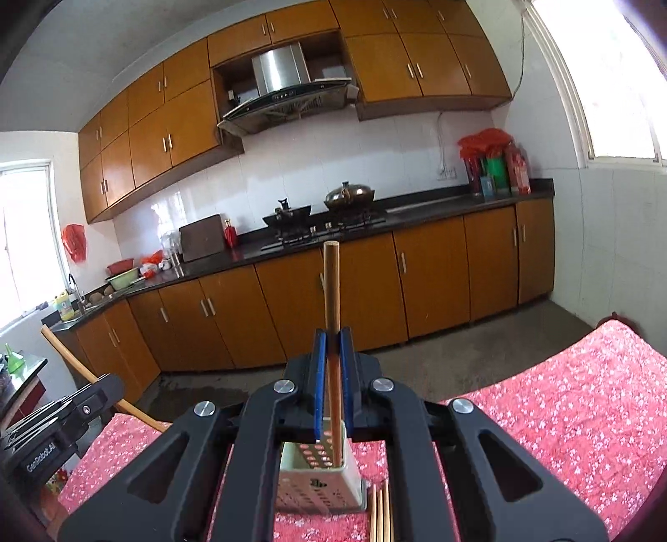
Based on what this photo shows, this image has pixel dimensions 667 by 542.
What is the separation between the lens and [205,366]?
1605 mm

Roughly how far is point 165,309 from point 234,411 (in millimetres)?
1808

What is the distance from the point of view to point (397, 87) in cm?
124.7

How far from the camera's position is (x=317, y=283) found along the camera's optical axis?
4.562 ft

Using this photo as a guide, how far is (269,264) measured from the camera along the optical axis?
4.483 ft

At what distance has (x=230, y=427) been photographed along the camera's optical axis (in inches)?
2.39

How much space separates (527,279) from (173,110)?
2.679 metres

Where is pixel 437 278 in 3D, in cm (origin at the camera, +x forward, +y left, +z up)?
(136.6, -58.3, -4.1)

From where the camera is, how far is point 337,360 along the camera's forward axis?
0.112m

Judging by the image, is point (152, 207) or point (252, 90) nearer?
point (252, 90)

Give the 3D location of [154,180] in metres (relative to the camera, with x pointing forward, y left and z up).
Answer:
(1.466, 1.308, 0.663)

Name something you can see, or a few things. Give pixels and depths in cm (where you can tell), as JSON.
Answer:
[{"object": "red floral tablecloth", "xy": [562, 417]}, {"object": "utensil holder", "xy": [318, 479], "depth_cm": 16.9}]

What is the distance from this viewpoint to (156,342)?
5.165 ft

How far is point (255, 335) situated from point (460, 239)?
4.356ft

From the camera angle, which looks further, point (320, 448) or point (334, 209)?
point (334, 209)

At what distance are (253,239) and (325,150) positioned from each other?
0.855m

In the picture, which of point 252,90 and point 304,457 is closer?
point 304,457

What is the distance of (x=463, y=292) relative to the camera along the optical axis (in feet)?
4.550
